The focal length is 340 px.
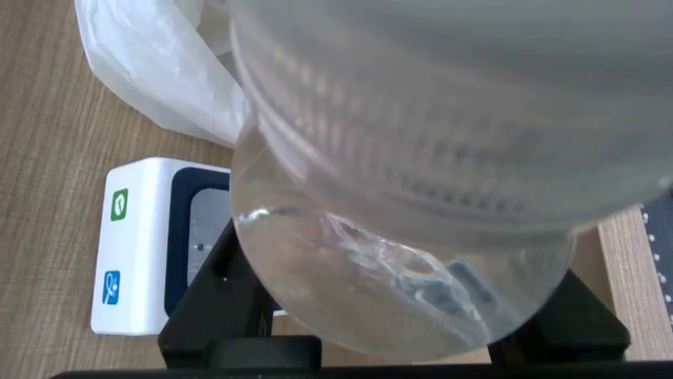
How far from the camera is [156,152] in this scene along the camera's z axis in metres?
0.239

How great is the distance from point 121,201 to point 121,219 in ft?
0.035

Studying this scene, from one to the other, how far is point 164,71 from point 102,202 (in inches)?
3.68

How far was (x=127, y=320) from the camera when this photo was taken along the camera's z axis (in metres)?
0.171

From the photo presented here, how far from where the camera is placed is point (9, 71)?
0.188 metres

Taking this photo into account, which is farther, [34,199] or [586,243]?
[586,243]

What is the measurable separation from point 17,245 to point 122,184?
0.057m

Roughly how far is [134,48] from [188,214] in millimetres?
91

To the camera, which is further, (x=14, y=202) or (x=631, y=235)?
(x=631, y=235)

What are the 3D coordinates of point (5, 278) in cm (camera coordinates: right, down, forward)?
(-16.9, 4.6, 17.2)

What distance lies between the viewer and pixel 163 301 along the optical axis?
17.2 cm

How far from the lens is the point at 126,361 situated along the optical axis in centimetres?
20.6

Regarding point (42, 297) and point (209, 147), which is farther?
point (209, 147)

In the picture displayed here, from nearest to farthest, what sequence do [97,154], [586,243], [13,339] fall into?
[13,339]
[97,154]
[586,243]

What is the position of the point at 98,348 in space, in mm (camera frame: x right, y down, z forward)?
(-139, 93, 196)

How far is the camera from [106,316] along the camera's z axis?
181 millimetres

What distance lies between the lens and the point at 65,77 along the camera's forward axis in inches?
8.13

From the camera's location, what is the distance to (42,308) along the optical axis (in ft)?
0.591

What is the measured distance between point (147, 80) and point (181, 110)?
0.023 m

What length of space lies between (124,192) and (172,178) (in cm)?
3.2

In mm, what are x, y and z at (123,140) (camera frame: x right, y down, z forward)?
(-142, -32, 225)

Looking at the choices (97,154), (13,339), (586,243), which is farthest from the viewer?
(586,243)

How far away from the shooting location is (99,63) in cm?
19.1
